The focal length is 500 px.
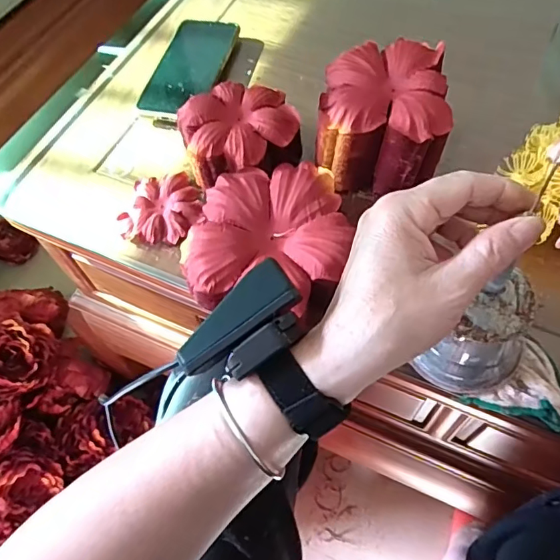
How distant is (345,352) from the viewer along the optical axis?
0.242 meters

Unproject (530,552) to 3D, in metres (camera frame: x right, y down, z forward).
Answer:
(0.196, 0.213, 0.390)

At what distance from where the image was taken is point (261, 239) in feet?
1.266

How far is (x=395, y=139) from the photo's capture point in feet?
1.322

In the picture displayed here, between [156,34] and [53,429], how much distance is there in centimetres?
59.2

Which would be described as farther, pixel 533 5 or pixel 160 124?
pixel 533 5

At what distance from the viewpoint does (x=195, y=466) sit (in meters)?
0.252

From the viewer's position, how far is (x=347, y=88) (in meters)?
0.414

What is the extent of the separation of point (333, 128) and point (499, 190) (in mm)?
178

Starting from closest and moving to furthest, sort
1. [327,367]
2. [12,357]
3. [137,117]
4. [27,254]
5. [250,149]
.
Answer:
[327,367] < [250,149] < [137,117] < [12,357] < [27,254]

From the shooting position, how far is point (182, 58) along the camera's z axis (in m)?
0.554

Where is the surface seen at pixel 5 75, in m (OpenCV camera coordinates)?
(-0.474, -0.353, 0.865)

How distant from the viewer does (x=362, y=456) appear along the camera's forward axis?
2.528 ft

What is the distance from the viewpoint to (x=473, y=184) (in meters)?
0.255

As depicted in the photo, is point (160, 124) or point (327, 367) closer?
point (327, 367)

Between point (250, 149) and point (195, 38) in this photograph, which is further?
point (195, 38)

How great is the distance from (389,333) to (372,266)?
0.114ft

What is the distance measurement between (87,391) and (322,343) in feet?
2.123

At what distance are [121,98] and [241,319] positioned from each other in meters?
0.402

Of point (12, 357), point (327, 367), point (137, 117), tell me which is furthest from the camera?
point (12, 357)

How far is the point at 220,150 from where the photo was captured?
1.437 ft

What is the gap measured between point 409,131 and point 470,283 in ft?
0.626

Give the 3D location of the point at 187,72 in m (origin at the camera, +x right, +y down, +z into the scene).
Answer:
(-0.100, -0.225, 0.543)
